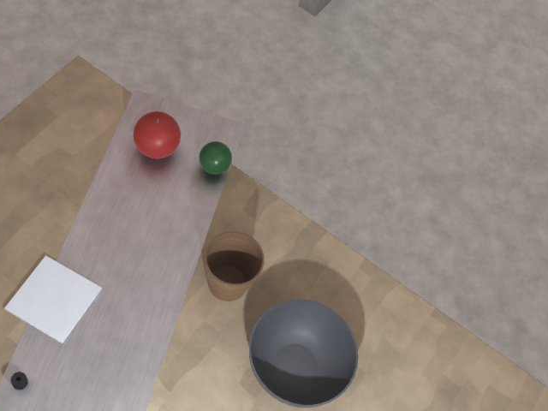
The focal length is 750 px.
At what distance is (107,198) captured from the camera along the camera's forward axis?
1245 mm

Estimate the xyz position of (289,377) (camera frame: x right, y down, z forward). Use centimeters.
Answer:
(2.4, 26.2, 114.5)

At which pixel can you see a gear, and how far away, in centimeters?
(19, 380), 107.7 centimeters

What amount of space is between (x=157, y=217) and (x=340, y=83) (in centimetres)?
151.8

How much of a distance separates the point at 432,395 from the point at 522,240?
1.392m

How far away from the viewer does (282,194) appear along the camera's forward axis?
7.783 feet

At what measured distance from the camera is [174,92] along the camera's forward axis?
249.5 cm

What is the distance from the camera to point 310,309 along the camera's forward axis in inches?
45.49

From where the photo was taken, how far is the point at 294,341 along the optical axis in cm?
117.3

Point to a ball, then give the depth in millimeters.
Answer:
(215,157), 1256 millimeters

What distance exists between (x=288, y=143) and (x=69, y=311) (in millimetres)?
1431

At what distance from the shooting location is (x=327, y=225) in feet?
7.692

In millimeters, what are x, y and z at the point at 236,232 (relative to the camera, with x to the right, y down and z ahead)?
(-57, 41, 1146)

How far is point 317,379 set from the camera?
1148 millimetres

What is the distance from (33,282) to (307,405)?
45.7 cm

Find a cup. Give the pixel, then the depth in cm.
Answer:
(232, 264), 121.3 cm

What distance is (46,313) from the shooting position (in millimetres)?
1128
